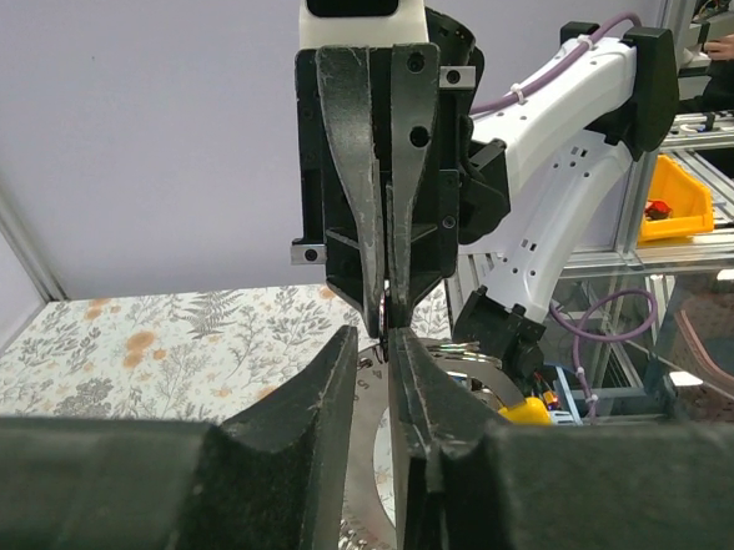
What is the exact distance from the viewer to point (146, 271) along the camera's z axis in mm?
893

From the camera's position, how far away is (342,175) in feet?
0.582

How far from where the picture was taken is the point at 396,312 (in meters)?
0.149

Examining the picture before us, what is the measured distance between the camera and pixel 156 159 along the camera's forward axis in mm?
768

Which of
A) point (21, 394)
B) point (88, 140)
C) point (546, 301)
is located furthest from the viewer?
point (88, 140)

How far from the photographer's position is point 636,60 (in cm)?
40.6

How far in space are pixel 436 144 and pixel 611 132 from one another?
328 mm

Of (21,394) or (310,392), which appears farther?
(21,394)

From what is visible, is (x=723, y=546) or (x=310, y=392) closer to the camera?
(x=723, y=546)

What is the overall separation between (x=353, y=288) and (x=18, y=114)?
2.569 feet

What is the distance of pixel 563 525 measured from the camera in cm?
2.9

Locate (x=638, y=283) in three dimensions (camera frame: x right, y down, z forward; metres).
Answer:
(0.425, 0.014, 0.742)

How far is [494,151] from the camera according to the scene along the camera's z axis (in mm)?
341

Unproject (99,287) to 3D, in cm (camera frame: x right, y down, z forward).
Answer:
(-50.2, 2.4, 91.9)

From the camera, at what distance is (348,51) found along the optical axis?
0.193 metres

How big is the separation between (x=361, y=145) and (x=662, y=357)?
59.6 cm

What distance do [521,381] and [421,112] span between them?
39.2cm

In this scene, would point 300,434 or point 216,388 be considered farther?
point 216,388

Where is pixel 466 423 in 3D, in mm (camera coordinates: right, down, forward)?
(16, 23, 75)

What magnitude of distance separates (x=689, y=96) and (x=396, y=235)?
1.705 meters

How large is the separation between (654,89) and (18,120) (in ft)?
2.789

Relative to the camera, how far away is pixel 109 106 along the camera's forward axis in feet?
2.379

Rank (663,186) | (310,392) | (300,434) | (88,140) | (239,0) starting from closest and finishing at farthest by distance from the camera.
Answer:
(300,434) < (310,392) < (239,0) < (88,140) < (663,186)
